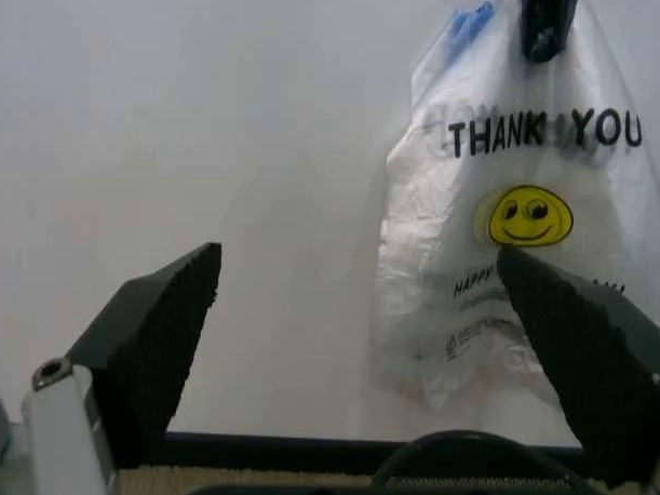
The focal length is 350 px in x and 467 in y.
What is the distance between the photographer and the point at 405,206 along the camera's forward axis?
41.8 cm

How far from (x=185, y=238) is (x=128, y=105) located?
13.4 centimetres

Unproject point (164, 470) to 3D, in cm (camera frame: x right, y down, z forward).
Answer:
(-25.7, 26.1, 53.5)

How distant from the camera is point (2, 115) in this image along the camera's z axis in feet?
1.33

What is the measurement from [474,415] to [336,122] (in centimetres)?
39.8

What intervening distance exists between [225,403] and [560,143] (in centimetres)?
51.8

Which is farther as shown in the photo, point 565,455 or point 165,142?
point 565,455

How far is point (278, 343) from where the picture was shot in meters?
0.50

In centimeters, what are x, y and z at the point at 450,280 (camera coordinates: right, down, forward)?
(14.6, 3.0, 42.0)

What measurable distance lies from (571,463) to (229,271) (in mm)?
610

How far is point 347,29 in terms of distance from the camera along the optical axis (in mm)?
398

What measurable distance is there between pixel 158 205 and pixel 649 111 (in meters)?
0.63

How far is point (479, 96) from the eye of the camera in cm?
38.8

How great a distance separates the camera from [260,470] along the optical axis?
0.55 metres

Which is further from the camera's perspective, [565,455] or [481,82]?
[565,455]

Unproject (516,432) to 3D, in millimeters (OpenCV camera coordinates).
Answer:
(305, 227, 562)

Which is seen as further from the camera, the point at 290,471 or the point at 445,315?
the point at 290,471

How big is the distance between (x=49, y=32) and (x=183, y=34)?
5.77 inches

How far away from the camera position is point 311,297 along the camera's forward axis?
1.584ft

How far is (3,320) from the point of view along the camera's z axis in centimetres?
47.2

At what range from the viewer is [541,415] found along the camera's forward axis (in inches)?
21.90
